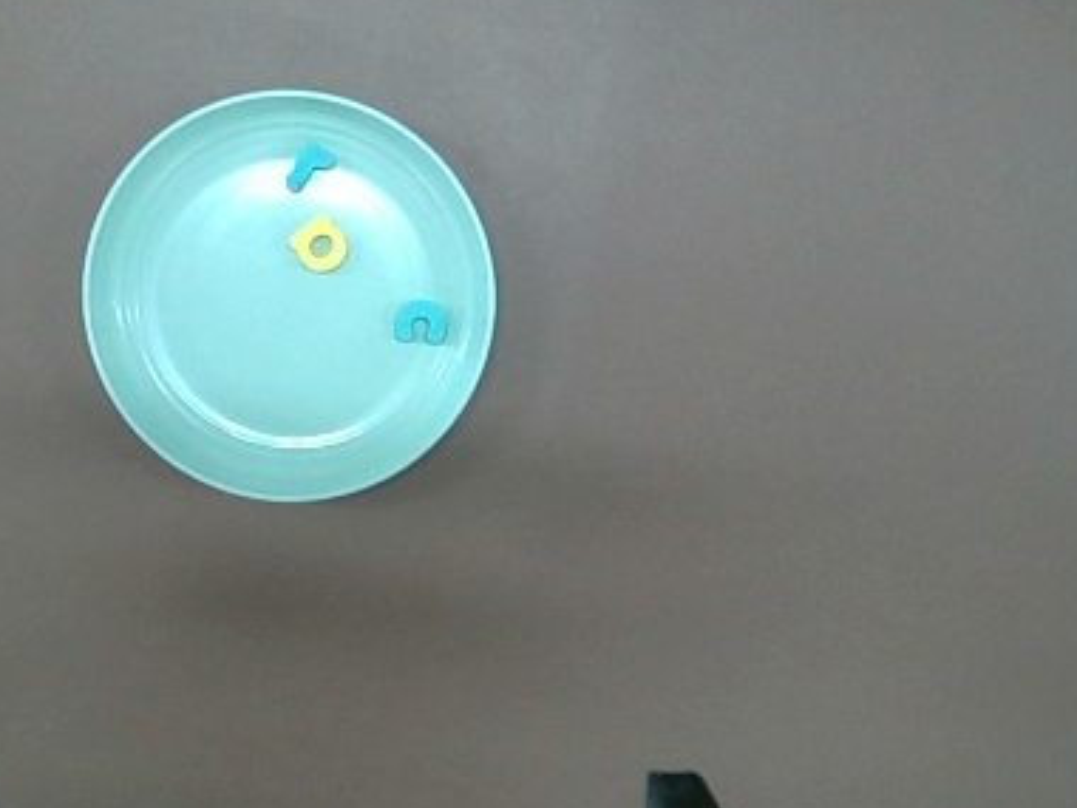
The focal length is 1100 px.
**Question:** I'm about to grab the green plate. How wide is it? Use millimeters.
**Answer:** 198

**Question:** Estimate how far from the lens the green plate is. Use millimeters.
**Answer:** 551

